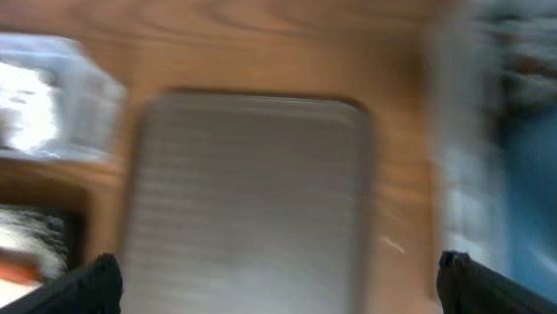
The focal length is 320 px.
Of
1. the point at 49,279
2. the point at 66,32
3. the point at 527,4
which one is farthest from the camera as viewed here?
the point at 66,32

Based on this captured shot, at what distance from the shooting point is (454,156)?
35.9cm

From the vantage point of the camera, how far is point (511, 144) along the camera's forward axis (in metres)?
0.343

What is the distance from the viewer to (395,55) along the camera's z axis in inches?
15.21

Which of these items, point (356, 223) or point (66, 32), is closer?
point (356, 223)

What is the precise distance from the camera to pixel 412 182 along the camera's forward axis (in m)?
0.360

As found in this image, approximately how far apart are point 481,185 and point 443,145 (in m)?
0.057

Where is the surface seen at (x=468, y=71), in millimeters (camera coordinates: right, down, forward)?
(216, -97, 369)

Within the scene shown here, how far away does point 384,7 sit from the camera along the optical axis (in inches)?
15.64

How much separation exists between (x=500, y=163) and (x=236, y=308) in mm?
328

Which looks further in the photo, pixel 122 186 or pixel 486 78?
pixel 122 186

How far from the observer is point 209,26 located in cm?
42.8

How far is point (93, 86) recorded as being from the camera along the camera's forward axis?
38.9 centimetres

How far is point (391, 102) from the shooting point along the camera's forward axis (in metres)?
0.378

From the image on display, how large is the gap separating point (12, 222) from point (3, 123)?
131 millimetres

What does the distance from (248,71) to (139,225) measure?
0.775ft

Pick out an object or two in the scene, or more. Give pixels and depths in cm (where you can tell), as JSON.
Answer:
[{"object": "brown serving tray", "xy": [245, 204], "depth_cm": 38.0}, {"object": "large dark-blue round bowl", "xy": [547, 193]}]

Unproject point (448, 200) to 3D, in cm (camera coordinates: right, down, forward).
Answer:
(18.6, 4.8, 35.2)
